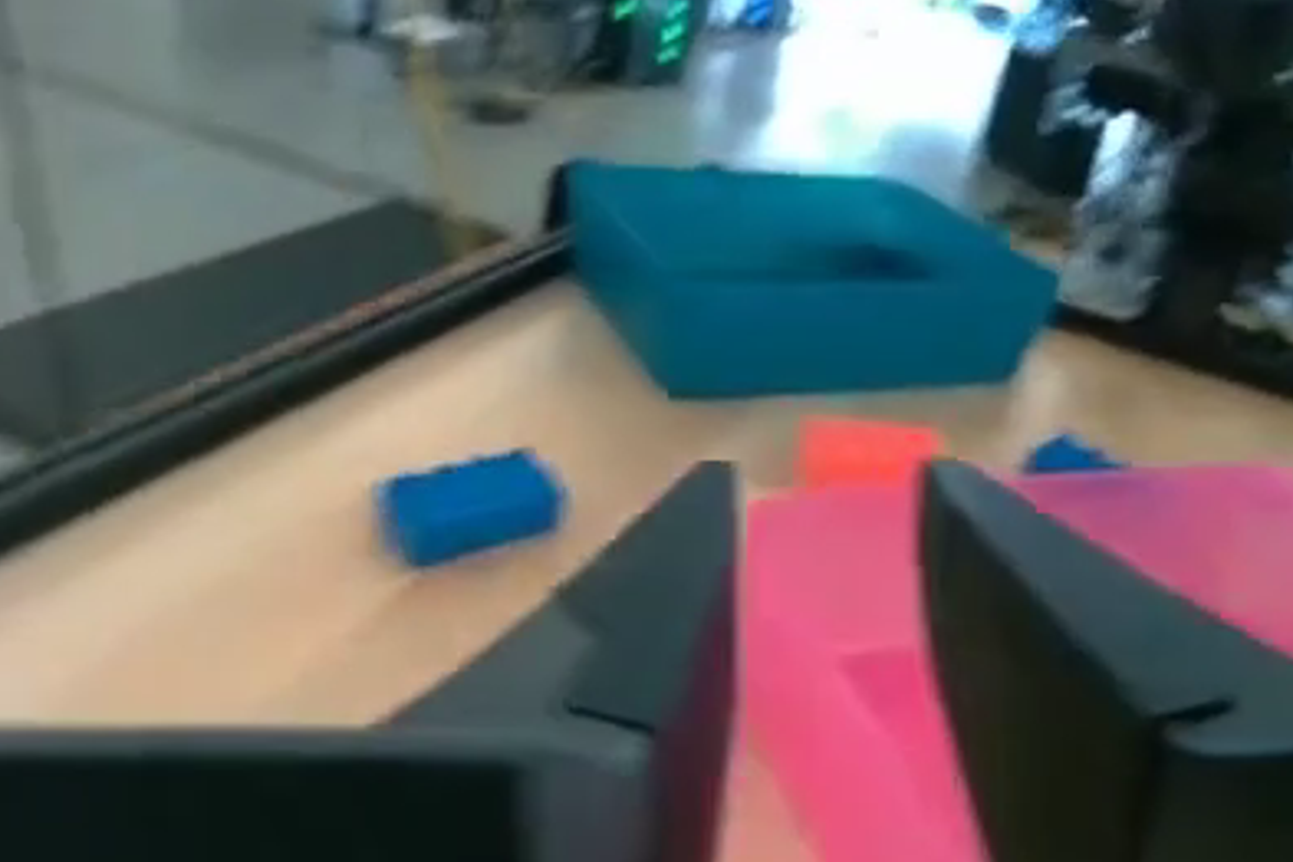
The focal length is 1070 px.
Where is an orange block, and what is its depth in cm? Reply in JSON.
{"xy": [857, 452], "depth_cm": 48.8}
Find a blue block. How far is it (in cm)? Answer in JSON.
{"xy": [481, 501], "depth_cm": 39.9}
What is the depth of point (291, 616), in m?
0.349
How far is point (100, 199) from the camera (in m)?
2.726
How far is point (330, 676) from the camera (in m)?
0.330
